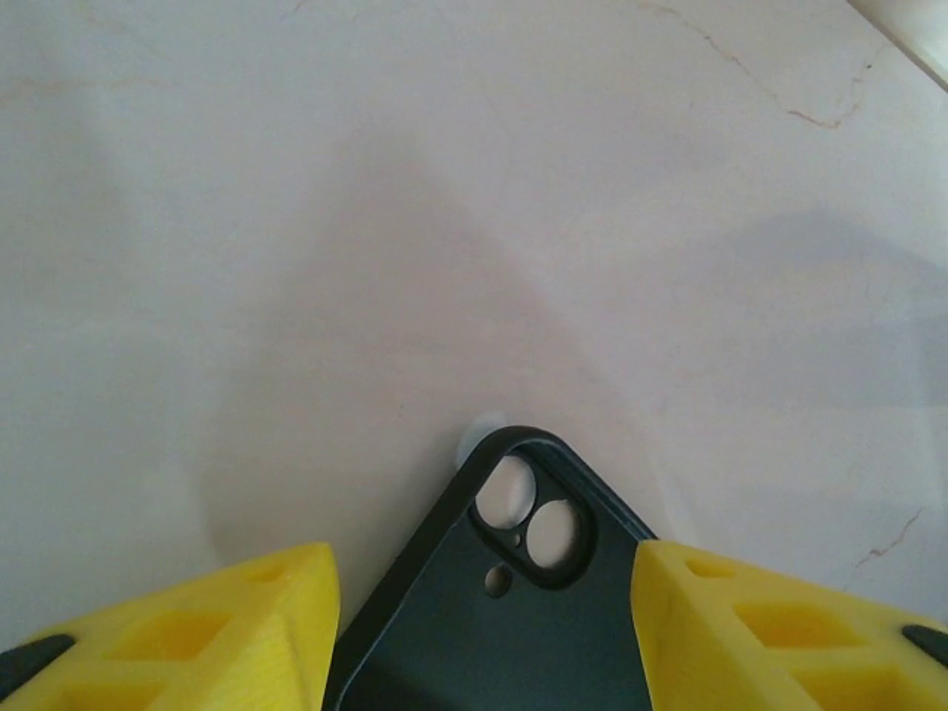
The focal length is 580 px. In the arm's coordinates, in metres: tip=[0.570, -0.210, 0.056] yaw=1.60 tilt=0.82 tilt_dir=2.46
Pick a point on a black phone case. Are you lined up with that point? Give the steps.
Black phone case: at (433, 643)
Spot straight below the gripper: (412, 548)
Offset right in the picture ≈ 0.006 m
Offset up in the picture ≈ -0.019 m
Picture right, in the arm's axes = (cos(yaw), sin(yaw)) = (cos(1.60), sin(1.60)) = (-0.029, 1.000)
Picture up, in the arm's axes = (-sin(yaw), cos(yaw)) = (-1.000, -0.029)
Move = offset right × picture right + offset up × picture up = 0.006 × (-0.029, 1.000) + (-0.019) × (-1.000, -0.029) = (0.019, 0.007) m
Goal = tip + move = (0.570, -0.210) + (0.019, 0.007) = (0.589, -0.203) m
Distance to move = √(0.019² + 0.007²) = 0.02025 m
Lined up (within 0.02 m)? 0.02025 ≥ 0.02, so no
